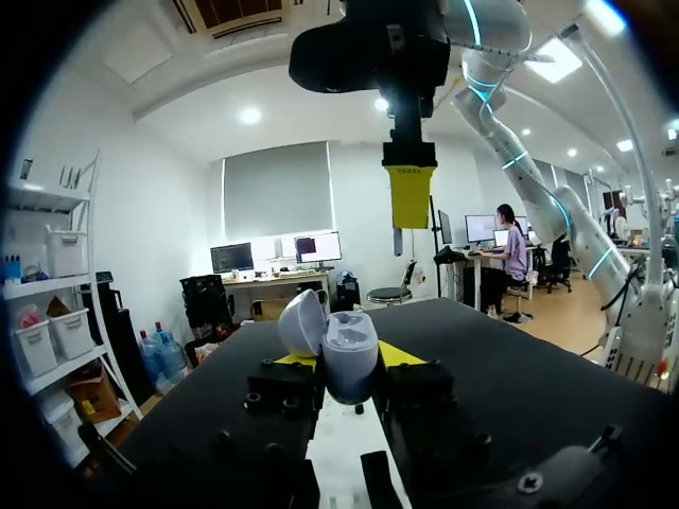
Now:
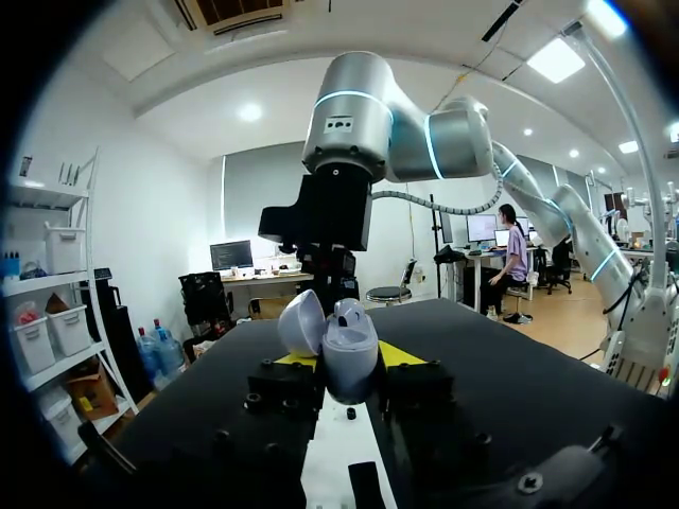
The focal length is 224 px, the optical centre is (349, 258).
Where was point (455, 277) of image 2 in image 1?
[455, 277]
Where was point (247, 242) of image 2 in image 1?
[248, 244]
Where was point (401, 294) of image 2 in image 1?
[402, 294]
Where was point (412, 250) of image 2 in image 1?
[412, 251]
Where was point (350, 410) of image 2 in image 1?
[358, 406]
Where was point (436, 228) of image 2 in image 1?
[435, 229]
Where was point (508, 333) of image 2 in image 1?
[509, 332]
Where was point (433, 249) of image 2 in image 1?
[433, 250]
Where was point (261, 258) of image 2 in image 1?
[262, 260]
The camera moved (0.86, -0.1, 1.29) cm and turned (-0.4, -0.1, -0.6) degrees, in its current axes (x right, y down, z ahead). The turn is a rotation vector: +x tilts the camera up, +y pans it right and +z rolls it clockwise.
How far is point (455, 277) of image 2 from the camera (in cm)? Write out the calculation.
Same point in image 1: (455, 277)
Lens distortion: too large to triangulate
Depth ~ 265.4 cm
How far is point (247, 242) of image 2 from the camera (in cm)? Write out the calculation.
Same point in image 1: (248, 244)
Lens distortion: too large to triangulate
Depth ~ 252.8 cm
